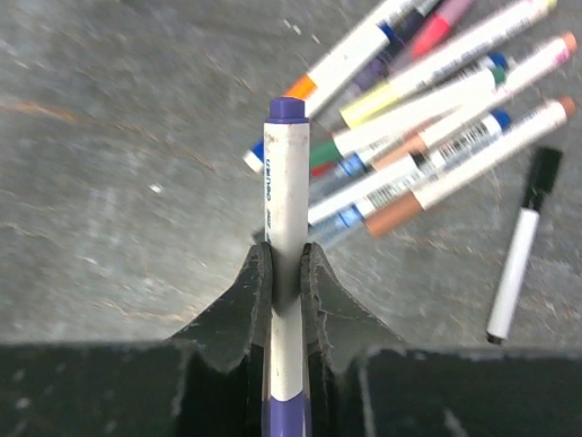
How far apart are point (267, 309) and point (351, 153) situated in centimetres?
18.4

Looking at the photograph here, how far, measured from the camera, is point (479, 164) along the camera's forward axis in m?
0.254

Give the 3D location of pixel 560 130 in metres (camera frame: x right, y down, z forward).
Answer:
(0.142, -0.046, 0.253)

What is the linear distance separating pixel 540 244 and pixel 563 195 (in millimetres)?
28

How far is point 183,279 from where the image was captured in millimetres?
303

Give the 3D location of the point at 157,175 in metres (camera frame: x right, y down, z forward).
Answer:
(-0.085, -0.028, 0.310)

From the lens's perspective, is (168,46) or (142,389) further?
(168,46)

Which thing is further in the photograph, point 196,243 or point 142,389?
point 196,243

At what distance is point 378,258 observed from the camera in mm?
274

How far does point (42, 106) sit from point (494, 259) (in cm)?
30.7

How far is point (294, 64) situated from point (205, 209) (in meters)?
0.103

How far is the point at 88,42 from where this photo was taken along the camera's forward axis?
12.92 inches

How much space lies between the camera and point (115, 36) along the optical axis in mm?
323

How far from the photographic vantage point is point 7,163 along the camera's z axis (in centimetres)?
34.0

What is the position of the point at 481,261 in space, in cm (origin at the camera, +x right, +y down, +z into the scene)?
(10.2, 2.3, 26.0)

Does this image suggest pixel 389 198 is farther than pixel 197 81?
No

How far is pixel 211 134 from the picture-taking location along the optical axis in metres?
0.302

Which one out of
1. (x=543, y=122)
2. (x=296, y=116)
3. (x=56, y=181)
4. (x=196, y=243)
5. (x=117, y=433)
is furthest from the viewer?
(x=56, y=181)

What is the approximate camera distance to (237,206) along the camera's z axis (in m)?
0.296

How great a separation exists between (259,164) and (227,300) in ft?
0.637

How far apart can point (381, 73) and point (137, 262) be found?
0.620 feet

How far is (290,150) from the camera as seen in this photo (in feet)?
0.444

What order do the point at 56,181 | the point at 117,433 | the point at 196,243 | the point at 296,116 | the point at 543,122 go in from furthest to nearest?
the point at 56,181 → the point at 196,243 → the point at 543,122 → the point at 296,116 → the point at 117,433
